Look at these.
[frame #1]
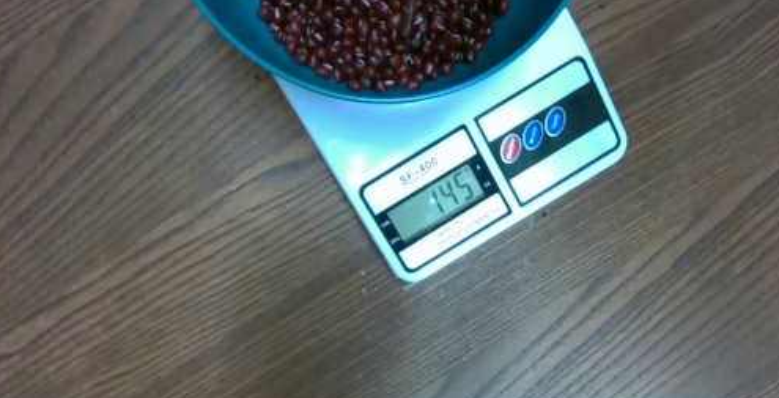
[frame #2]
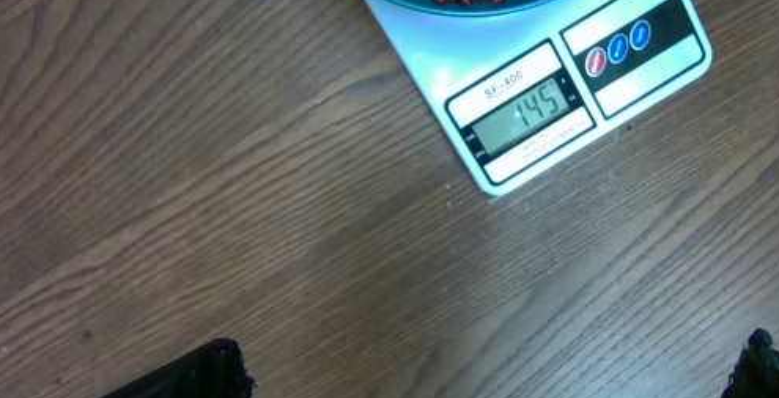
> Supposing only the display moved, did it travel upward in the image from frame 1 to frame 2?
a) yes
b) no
a
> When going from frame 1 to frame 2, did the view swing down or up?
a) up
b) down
b
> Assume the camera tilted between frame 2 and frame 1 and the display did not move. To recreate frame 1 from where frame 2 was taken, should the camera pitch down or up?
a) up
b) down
a
